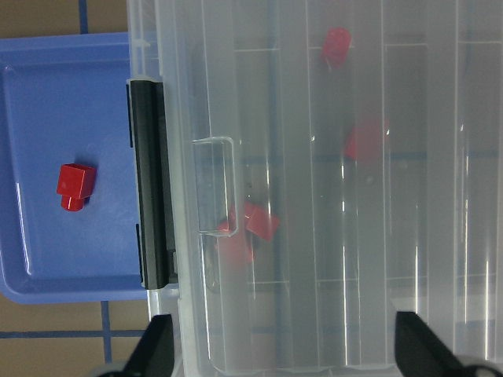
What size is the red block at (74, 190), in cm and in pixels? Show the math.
True size ≈ 6.0 cm
Edges: (71, 210), (79, 164)
Apparent size = √((79 - 71)² + (210 - 164)²) = 47 px
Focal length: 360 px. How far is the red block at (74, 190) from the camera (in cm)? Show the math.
Depth = focal length · true size / apparent size = 360 · 6.0 / 47 = 46.0 cm
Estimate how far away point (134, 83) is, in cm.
29.8
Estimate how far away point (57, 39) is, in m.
0.44
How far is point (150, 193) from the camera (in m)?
0.31
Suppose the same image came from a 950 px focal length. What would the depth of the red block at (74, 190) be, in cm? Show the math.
Depth = focal length · true size / apparent size = 950 · 6.0 / 47 = 121.3 cm
